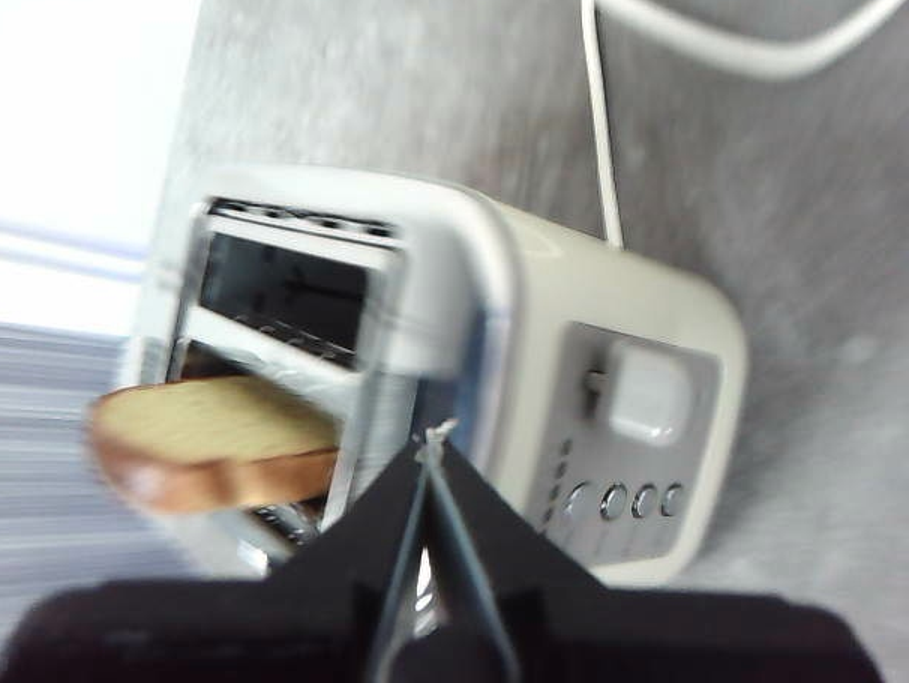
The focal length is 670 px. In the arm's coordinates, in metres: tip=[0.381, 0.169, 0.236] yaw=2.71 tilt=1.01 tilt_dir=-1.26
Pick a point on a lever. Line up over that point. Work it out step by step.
Lever: pixel (650, 391)
Going straight down, the gripper lands at: (835, 498)
Offset right in the picture ~ -0.001 m
Offset up in the picture ~ 0.025 m
Picture right, in the arm's axes = (cos(yaw), sin(yaw)) = (cos(2.71), sin(2.71)) = (-0.908, 0.418)
Picture up, in the arm's axes = (-sin(yaw), cos(yaw)) = (-0.418, -0.908)
Move = offset right * picture right + offset up * picture up = -0.001 * (-0.908, 0.418) + 0.025 * (-0.418, -0.908) = (-0.010, -0.023) m
New position = tip + move = (0.381, 0.169) + (-0.010, -0.023) = (0.371, 0.146) m
Length of the move = sqrt((-0.010)**2 + (-0.023)**2) = 0.025 m
Lined up to begin with (within 0.02 m)? 0.025 >= 0.02, so no
